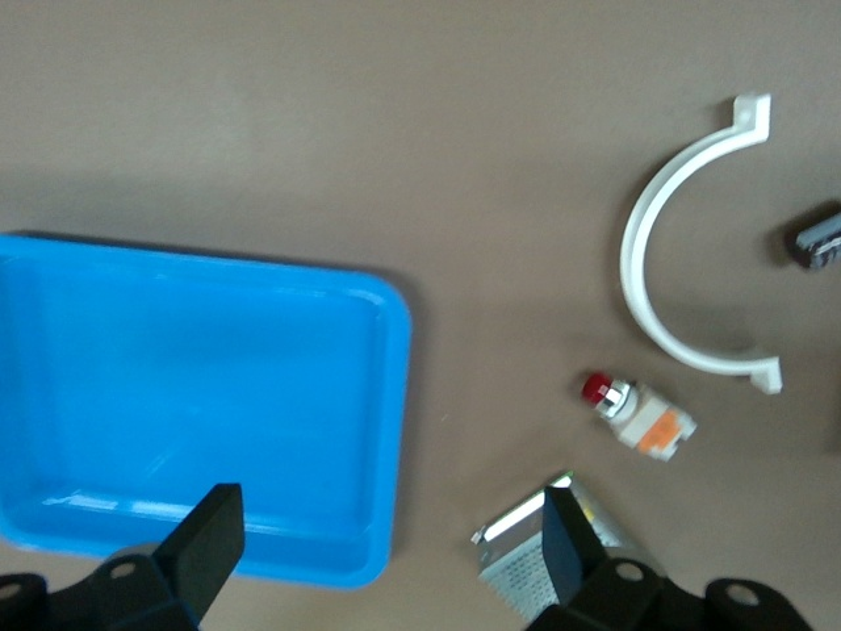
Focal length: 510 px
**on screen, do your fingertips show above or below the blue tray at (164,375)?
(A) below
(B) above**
(A) below

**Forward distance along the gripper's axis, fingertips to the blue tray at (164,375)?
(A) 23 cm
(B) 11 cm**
(A) 23 cm

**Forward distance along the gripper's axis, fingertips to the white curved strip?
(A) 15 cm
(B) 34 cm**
(A) 15 cm

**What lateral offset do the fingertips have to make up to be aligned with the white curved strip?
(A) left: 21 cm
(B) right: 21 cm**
(B) right: 21 cm

